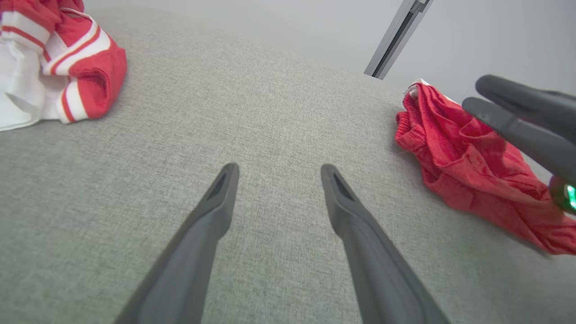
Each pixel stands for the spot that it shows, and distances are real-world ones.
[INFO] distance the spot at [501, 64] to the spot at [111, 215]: 950 mm.
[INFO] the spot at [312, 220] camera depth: 152 mm.
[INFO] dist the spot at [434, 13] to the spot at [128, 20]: 712 mm.
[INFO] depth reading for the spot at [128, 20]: 299 mm.
